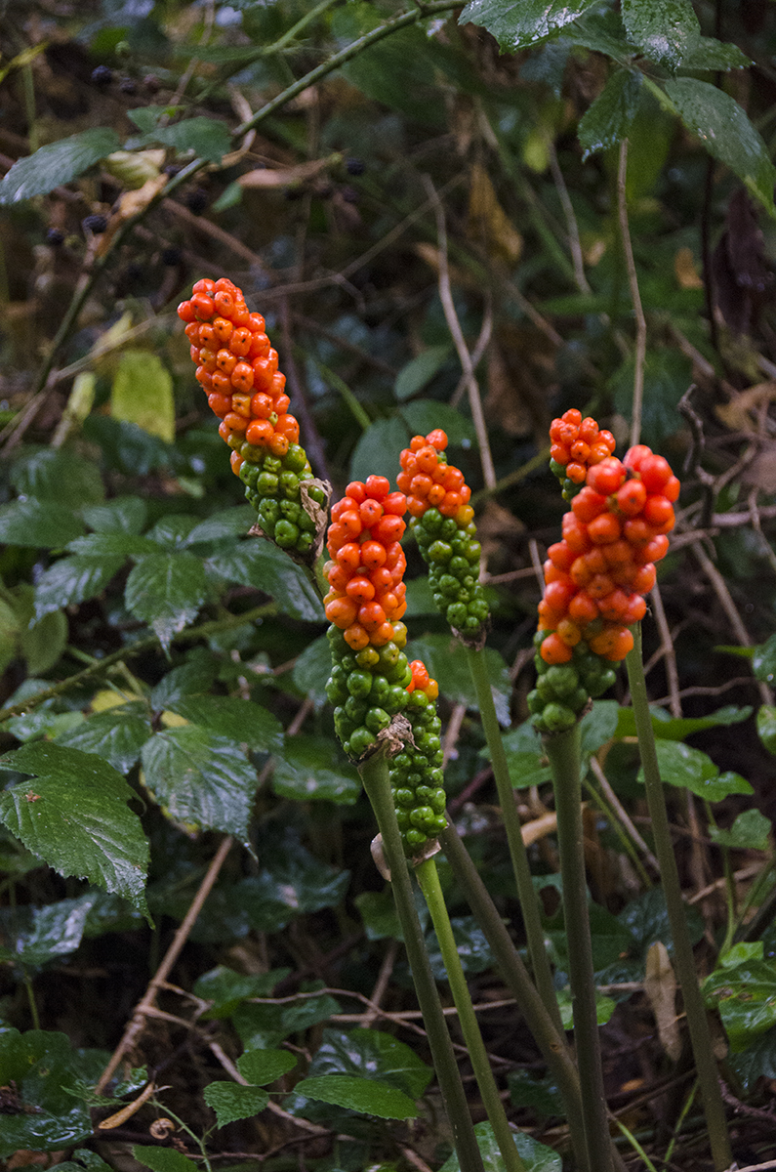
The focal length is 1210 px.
Along its longest axis, how long is the serrated green leaf at [359, 1096]? Tell me briefly.
Maybe 3.0 centimeters.

Give the true size of the berry spike at [256, 415] along its longest axis. Tell me briefly.
I'd guess 6.8 centimeters.

How far does the camera sit from the plant stalk at [512, 837]? Tell me briefly.
The plant stalk at [512, 837] sits about 30.8 centimeters away.

Say the depth of the green berry cluster at [420, 777]. Tell me briefly.
Somewhere near 26.2 centimeters.

